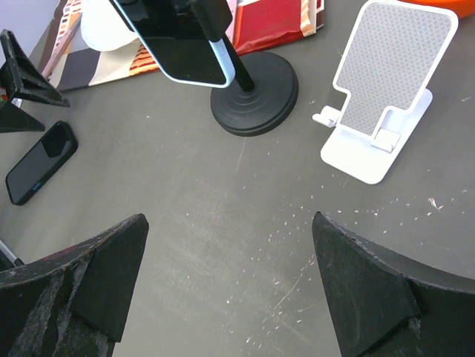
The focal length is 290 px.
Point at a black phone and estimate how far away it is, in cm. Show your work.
Pixel: (56, 146)
Edge pixels: (9, 196), (71, 130)
Size in pixels = √((71 - 9)² + (196 - 130)²) = 91 px
Actual size ≈ 15.5 cm
Distance from the camera = focal length × actual size / size in pixels = 290 × 15.5 / 91 = 49.4 cm
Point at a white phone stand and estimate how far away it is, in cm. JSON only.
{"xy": [399, 40], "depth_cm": 20.4}
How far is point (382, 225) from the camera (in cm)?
27.0
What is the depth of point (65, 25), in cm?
58.8
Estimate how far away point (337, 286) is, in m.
0.115
